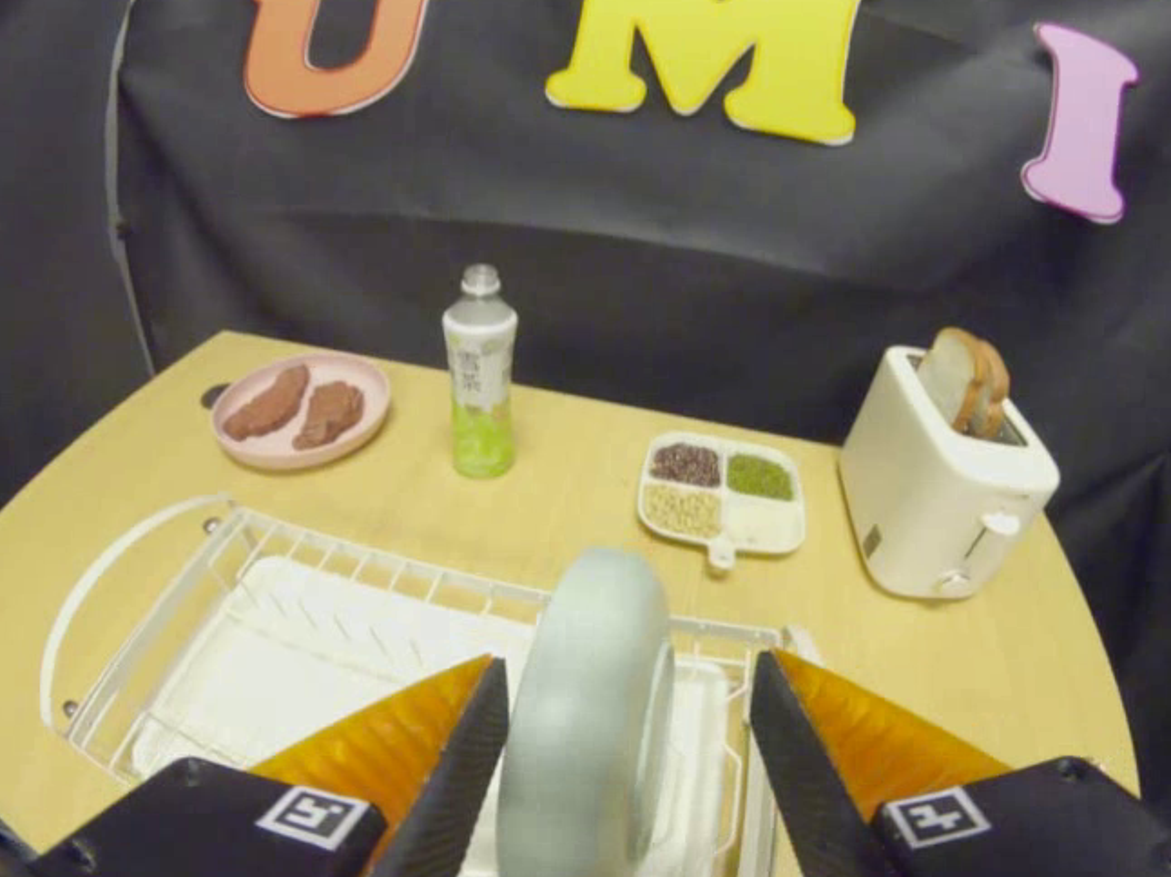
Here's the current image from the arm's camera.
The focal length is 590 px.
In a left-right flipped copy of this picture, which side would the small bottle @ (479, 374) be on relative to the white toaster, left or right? right
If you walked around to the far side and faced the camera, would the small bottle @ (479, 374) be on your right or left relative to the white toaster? right
